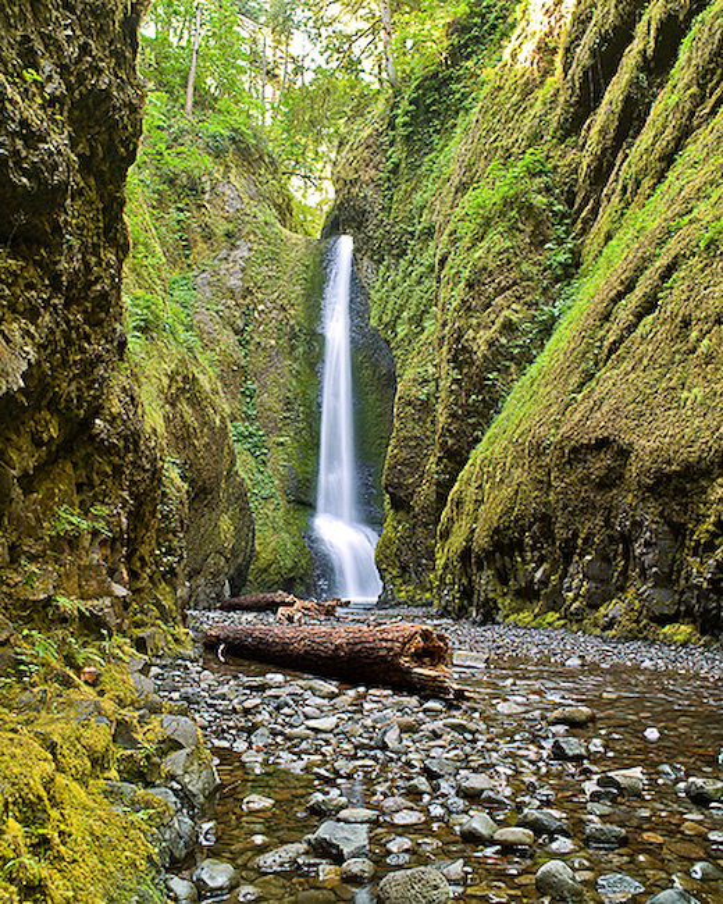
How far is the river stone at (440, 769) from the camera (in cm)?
288.1
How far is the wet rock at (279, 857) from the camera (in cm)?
201.6
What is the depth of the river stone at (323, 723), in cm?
369.7
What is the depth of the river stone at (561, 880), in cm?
180.3
